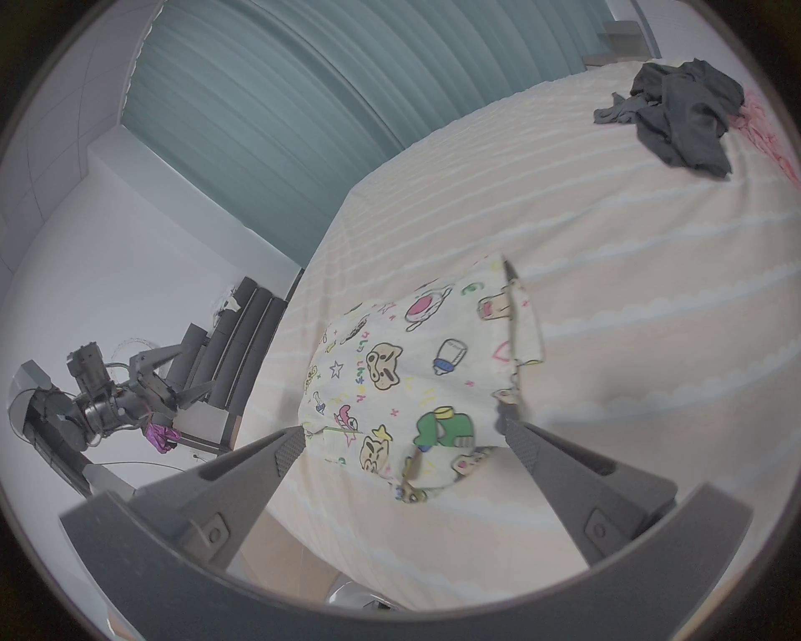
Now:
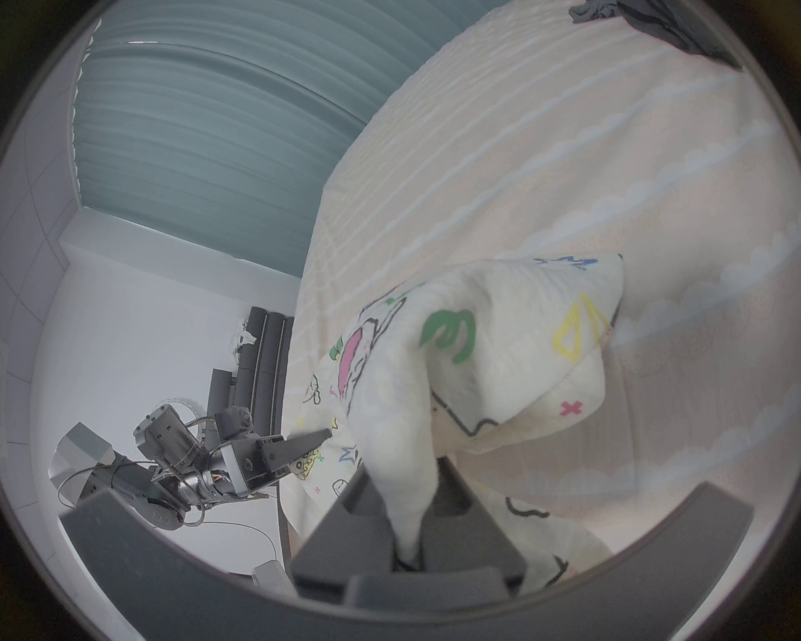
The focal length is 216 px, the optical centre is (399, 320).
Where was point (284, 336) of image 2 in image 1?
[267, 314]
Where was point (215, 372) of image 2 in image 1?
[192, 327]
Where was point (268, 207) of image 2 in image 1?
[291, 190]
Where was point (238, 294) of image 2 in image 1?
[236, 261]
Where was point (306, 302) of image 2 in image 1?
[310, 285]
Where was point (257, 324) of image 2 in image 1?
[245, 294]
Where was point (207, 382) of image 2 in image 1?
[181, 333]
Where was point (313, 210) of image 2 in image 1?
[331, 206]
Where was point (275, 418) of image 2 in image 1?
[234, 392]
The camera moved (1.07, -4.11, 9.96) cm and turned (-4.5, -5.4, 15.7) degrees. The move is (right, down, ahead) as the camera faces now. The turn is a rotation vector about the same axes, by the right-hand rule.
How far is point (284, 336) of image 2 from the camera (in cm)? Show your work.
Same point in image 1: (267, 314)
Lens distortion: too large to triangulate
Depth by eye: about 196.5 cm
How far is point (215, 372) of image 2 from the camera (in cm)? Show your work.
Same point in image 1: (192, 327)
Lens distortion: too large to triangulate
Depth by eye: about 148.2 cm
